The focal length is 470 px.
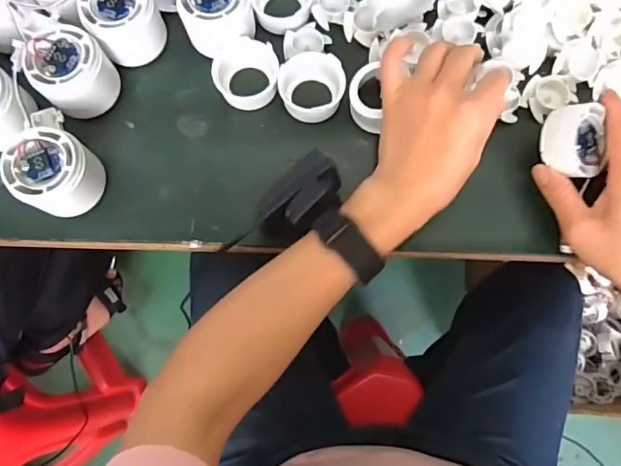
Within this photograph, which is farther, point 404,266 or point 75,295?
point 404,266

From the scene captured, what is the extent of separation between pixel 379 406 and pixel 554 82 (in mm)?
431

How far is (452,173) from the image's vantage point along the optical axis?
1.066ft

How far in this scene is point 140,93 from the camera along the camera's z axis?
1.345 ft

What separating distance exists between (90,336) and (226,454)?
1.655ft

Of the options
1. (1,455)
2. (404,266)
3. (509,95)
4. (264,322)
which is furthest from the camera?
(404,266)

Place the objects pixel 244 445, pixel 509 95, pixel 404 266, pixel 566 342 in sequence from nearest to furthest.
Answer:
1. pixel 509 95
2. pixel 244 445
3. pixel 566 342
4. pixel 404 266

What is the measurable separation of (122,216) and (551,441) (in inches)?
20.54

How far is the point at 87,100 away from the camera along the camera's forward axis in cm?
36.7

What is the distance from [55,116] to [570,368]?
617mm

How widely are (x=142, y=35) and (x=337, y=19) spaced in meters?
0.165

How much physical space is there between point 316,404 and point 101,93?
409 mm

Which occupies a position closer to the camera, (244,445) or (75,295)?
(244,445)

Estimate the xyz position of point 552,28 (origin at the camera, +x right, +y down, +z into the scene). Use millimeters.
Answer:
(203, -172, 395)

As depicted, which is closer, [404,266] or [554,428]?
[554,428]

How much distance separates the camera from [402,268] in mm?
1094

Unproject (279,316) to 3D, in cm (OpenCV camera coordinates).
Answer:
(-2.1, 5.5, 30.9)

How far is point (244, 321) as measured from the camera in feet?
0.975

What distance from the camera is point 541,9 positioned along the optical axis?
394 mm

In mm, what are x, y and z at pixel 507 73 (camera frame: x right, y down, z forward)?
(146, -119, 350)

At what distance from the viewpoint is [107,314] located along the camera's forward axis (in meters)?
0.928

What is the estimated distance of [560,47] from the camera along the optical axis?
398mm

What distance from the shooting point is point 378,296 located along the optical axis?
1.091 metres
